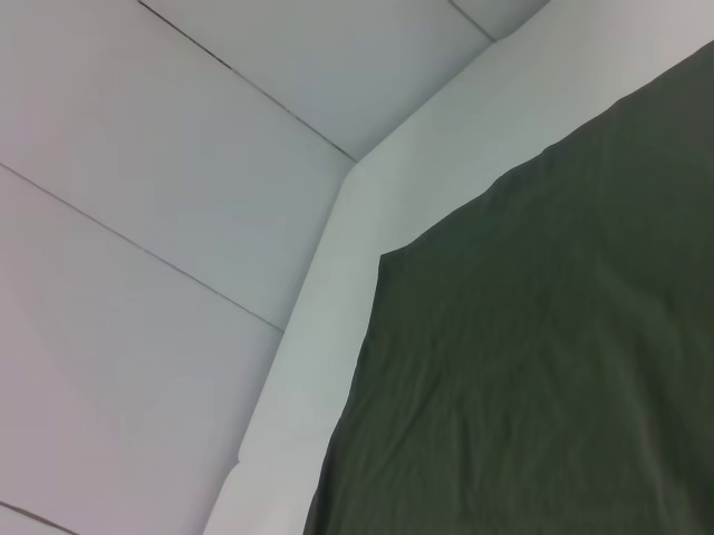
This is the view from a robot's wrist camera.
Checking: how far is the point at (40, 486) from the point at (679, 42) in inches? A rough figure will do. Don't use digits.

thirty-three inches

Could you estimate how far the point at (299, 428) is from the camera in inches? A rough figure will do. Don't use digits.

thirty-two inches

What's the straight distance from the point at (299, 428) over to the point at (590, 69) in inches? A rough figure will do. Don't use digits.

twenty inches

Let me know the depth of the point at (158, 223). In inches, please. A rough figure will do. Don't use digits.

forty inches

